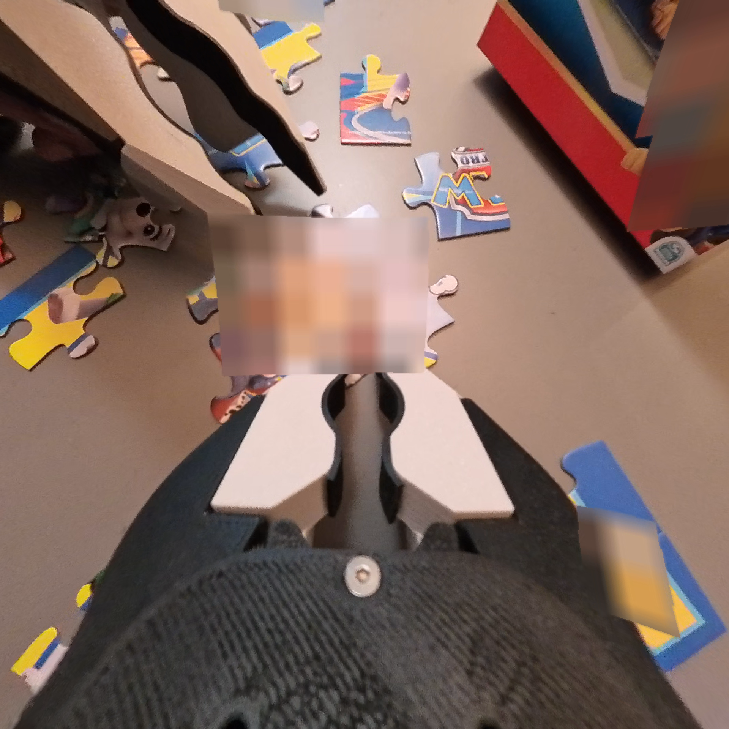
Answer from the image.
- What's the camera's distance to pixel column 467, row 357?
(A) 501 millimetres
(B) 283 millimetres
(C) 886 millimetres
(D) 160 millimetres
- D
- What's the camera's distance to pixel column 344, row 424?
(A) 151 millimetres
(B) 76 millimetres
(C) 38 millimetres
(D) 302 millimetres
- A
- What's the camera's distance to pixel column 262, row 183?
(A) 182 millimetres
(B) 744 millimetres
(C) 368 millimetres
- A
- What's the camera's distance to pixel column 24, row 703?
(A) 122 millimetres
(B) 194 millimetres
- A
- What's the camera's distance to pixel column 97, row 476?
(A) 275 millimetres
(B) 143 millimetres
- B
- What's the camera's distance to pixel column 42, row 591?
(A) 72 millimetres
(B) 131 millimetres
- B
